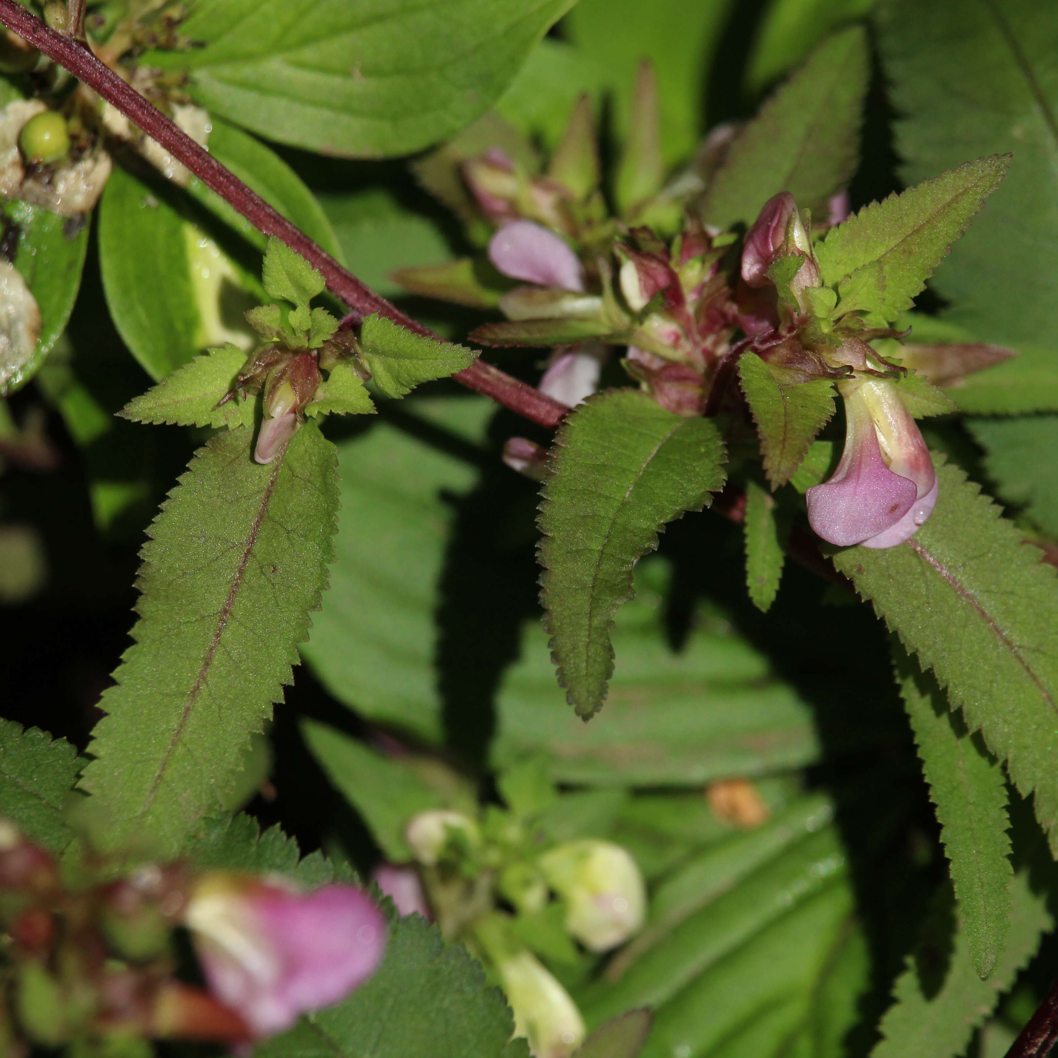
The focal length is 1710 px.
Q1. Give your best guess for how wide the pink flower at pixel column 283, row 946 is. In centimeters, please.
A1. 0.9 centimeters.

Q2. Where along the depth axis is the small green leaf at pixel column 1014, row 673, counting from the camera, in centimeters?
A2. 13.6 centimeters.

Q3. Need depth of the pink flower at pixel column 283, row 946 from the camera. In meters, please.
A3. 0.106 meters.

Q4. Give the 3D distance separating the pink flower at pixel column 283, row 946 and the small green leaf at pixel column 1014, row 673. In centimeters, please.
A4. 6.0 centimeters.

